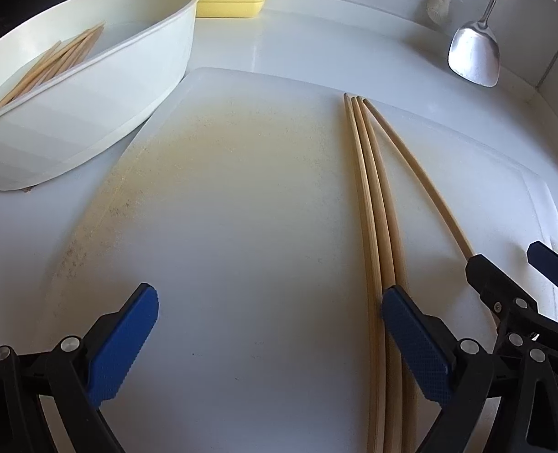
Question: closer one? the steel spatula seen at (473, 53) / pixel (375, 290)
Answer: Should be pixel (375, 290).

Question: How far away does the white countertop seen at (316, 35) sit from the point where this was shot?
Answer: That's 29.8 cm.

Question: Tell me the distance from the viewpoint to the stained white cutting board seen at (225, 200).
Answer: Roughly 14.7 cm.

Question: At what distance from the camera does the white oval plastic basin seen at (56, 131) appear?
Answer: I'd say 11.5 cm.

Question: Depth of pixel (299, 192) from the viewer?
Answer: The camera is 15.5 cm from pixel (299, 192).

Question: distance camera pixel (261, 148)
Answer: It's roughly 16.9 cm from the lens.

